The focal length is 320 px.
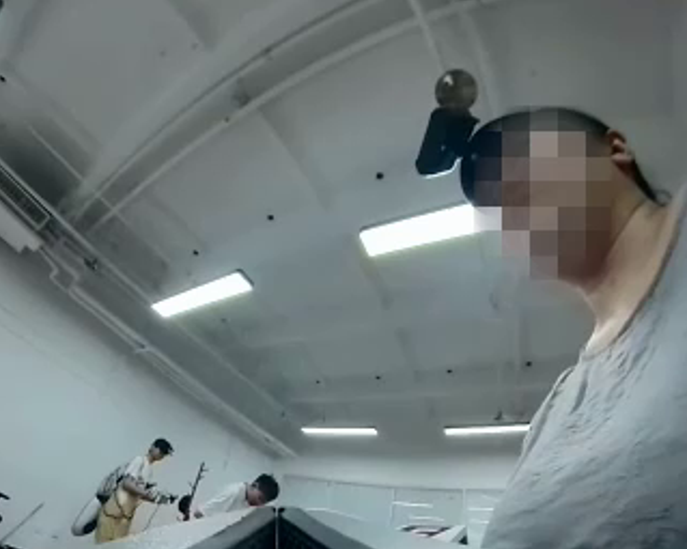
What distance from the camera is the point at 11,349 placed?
2222mm

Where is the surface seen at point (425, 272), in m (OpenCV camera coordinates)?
(0.794, -0.032, 3.247)

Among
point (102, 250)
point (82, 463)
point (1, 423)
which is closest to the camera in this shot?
point (1, 423)

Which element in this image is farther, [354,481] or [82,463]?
[354,481]

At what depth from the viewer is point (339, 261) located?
3.269m

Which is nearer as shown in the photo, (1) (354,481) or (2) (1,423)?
(2) (1,423)

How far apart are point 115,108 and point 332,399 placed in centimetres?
497.7

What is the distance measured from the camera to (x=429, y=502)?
4176 mm

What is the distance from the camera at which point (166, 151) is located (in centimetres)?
244.1

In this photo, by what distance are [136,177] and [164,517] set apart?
4.204 meters

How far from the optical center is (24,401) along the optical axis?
216.7cm

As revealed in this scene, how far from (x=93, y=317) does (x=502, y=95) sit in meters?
4.511

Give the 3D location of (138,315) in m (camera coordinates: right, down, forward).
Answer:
(-2.587, 0.440, 3.619)

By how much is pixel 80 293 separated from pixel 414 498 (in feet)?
17.398

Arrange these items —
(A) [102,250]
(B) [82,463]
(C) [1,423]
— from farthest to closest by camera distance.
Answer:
1. (A) [102,250]
2. (B) [82,463]
3. (C) [1,423]

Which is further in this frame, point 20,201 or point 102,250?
point 102,250

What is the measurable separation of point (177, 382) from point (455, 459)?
4391 millimetres

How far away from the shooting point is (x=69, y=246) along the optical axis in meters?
2.706

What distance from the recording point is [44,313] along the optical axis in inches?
104.82

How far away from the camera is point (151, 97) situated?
6.774 feet

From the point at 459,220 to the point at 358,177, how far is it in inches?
42.11

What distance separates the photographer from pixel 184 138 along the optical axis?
2.357m

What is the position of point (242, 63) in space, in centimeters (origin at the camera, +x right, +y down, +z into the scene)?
(-57.0, -136.0, 190.1)
